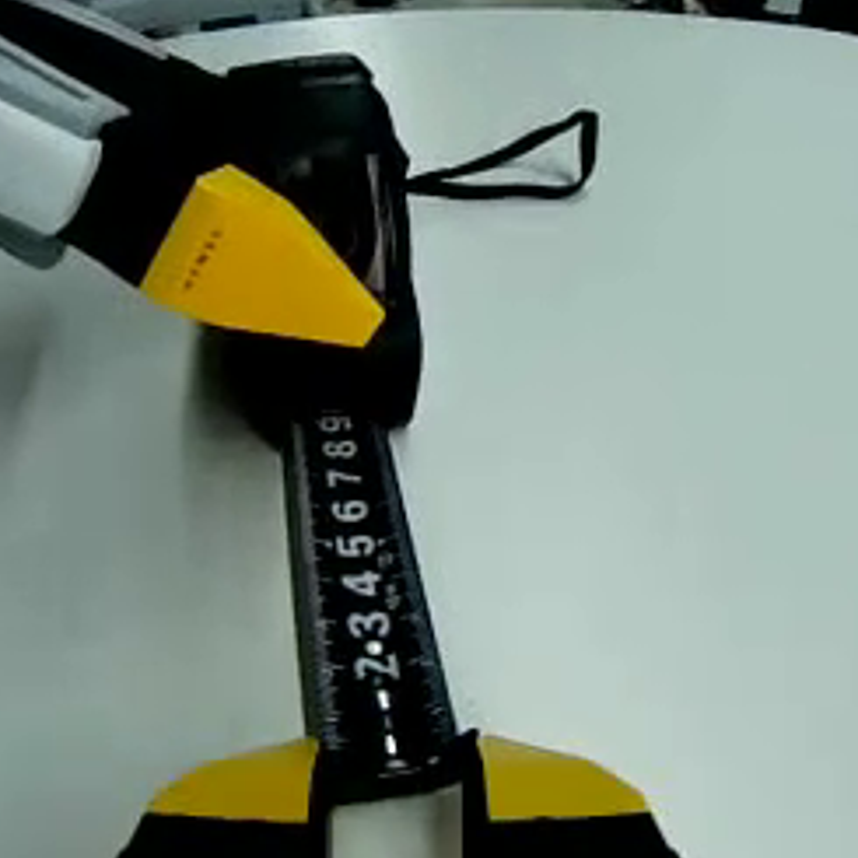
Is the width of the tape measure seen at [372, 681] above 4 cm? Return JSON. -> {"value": false}
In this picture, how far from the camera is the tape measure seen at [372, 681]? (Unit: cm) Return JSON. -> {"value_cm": 12}
